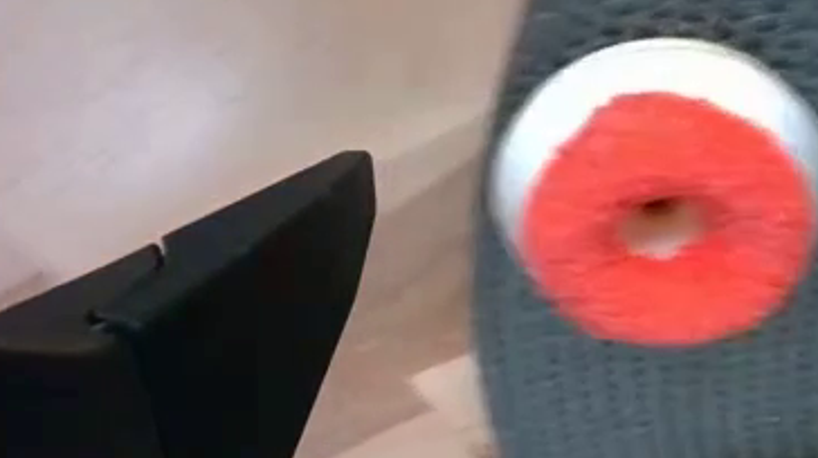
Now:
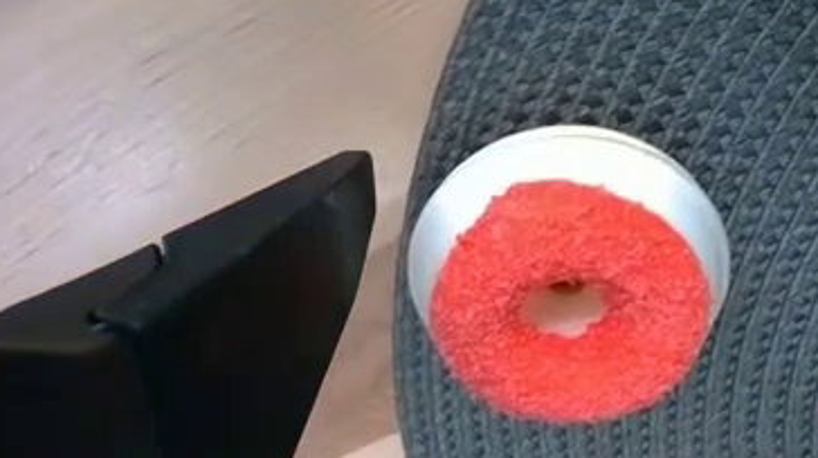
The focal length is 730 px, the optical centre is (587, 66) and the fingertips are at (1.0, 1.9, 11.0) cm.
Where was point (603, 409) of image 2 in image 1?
[696, 332]
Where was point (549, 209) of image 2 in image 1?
[651, 122]
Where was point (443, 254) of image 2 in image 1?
[535, 168]
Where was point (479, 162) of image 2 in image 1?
[573, 75]
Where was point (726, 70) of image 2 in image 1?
out of view
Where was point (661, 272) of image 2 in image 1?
[765, 191]
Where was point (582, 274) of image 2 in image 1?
[683, 191]
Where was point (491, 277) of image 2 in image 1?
[587, 191]
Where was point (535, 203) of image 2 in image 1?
[637, 114]
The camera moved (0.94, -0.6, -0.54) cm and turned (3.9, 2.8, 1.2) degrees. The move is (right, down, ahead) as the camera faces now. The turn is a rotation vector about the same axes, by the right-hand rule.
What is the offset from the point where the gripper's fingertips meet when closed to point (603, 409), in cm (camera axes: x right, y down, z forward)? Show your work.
In image 1: (696, 332)
Lens distortion: small
Without the rotation = (696, 332) rotated by (-3.9, -2.8, -1.2) degrees = (668, 386)
Shift in x = 668 - 603 = 65 px
Pixels from centre = 668 - 587 = 81 px
Depth = (focal length * move right - pixels from centre * move ahead) / shift = (730 * 0.94 - 81 * (-0.54)) / 65 = (686.2 - (-43.74)) / 65 = 729.94 / 65 = 11.2 cm
Right of the camera = (x - centre x) * depth / focal length = (603 - 587) * 11.2 / 730 = 0.2 cm
Down from the camera = (y - centre y) * depth / focal length = (409 - 66) * 11.2 / 730 = 5.3 cm
Offset = (right, down, depth) - fingertips = (0.2, 5.3, 11.2) - (1.0, 1.9, 11.0) = (-0.8, 3.4, 0.2) cm
If I closed now, would that point be between the fingertips? no
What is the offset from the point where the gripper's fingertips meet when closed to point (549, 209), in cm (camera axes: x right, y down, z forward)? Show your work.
In image 1: (651, 122)
Lens distortion: small
Without the rotation = (651, 122) rotated by (-3.9, -2.8, -1.2) degrees = (617, 171)
Shift in x = 617 - 549 = 68 px
Pixels from centre = 617 - 587 = 30 px
Depth = (focal length * move right - pixels from centre * move ahead) / shift = (730 * 0.94 - 30 * (-0.54)) / 68 = (686.2 - (-16.2)) / 68 = 702.4 / 68 = 10.3 cm
Right of the camera = (x - centre x) * depth / focal length = (549 - 587) * 10.3 / 730 = -0.5 cm
Down from the camera = (y - centre y) * depth / focal length = (209 - 66) * 10.3 / 730 = 2.0 cm
Offset = (right, down, depth) - fingertips = (-0.5, 2.0, 10.3) - (1.0, 1.9, 11.0) = (-1.5, 0.1, -0.7) cm
If I closed now, would that point be between the fingertips? yes
